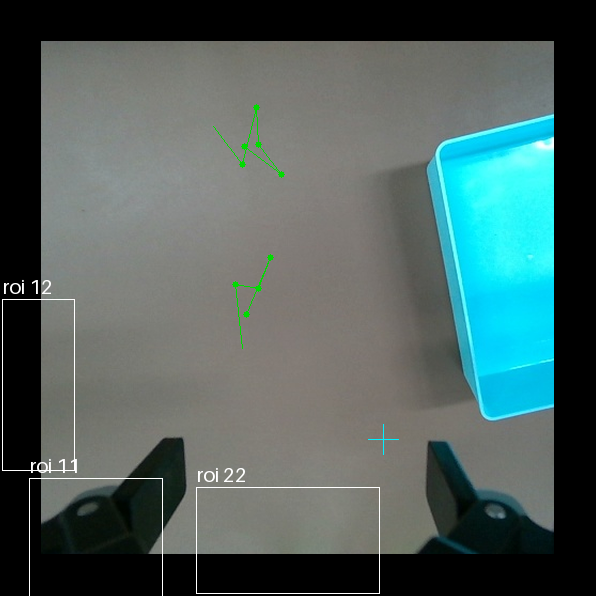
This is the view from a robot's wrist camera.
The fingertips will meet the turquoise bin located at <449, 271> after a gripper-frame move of 153 mm to the right, 54 mm up and 351 mm forward.
